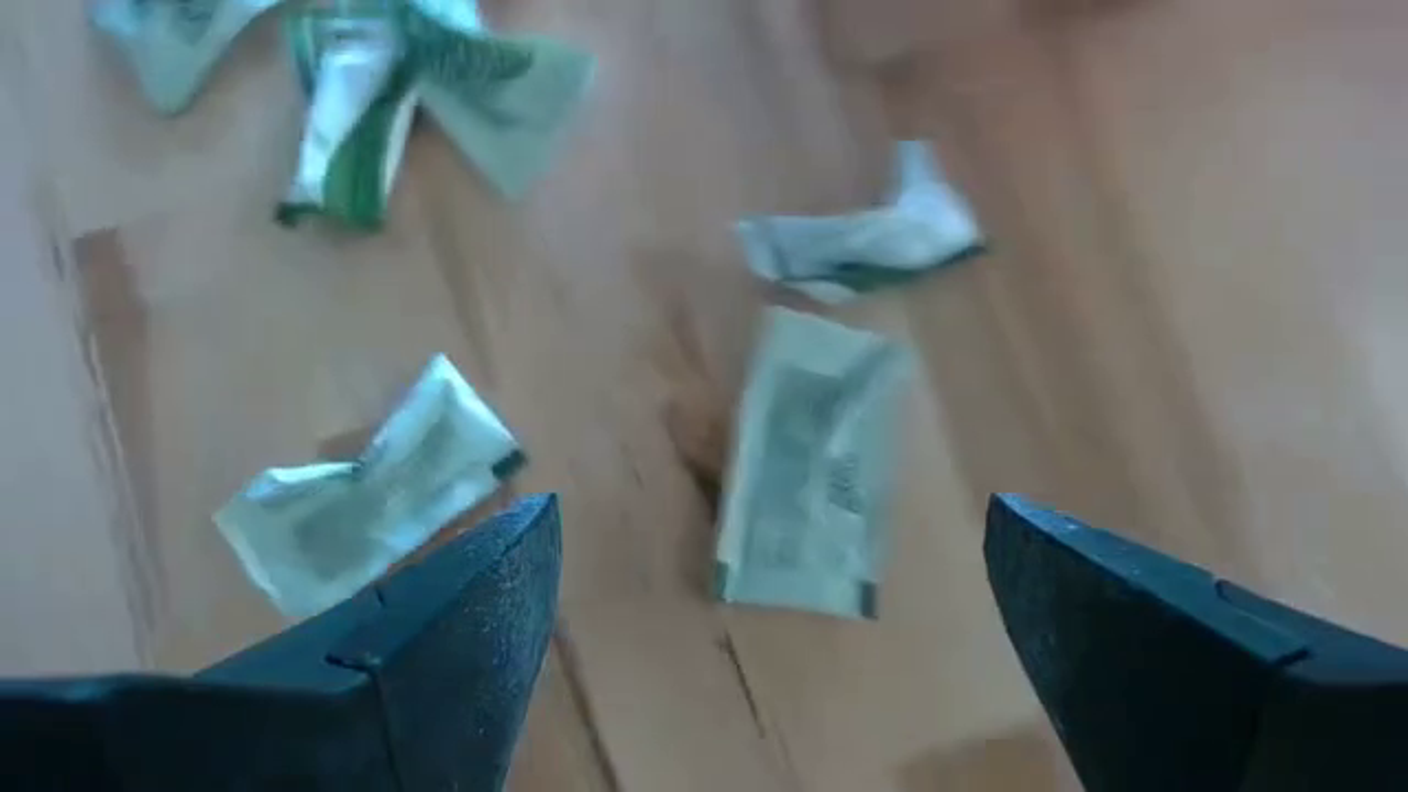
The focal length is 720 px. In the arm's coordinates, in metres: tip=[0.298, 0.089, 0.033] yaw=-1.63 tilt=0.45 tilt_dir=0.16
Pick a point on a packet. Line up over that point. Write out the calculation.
Packet: pixel (804, 535)
Spot straight below the gripper: (781, 503)
Offset right in the image ≈ 0.004 m
Offset up in the image ≈ -0.006 m
Image right, in the arm's axes = (cos(yaw), sin(yaw)) = (cos(-1.63), sin(-1.63)) = (-0.059, -0.998)
Image up, in the arm's axes = (-sin(yaw), cos(yaw)) = (0.998, -0.059)
Move = offset right × image right + offset up × image up = 0.004 × (-0.059, -0.998) + (-0.006) × (0.998, -0.059) = (-0.006, -0.004) m
New position = tip + move = (0.298, 0.089) + (-0.006, -0.004) = (0.292, 0.085) m
Distance to move = √((-0.006)² + (-0.004)²) = 0.007 m
Lined up before the move (within 0.02 m)? 0.007 < 0.02, so yes
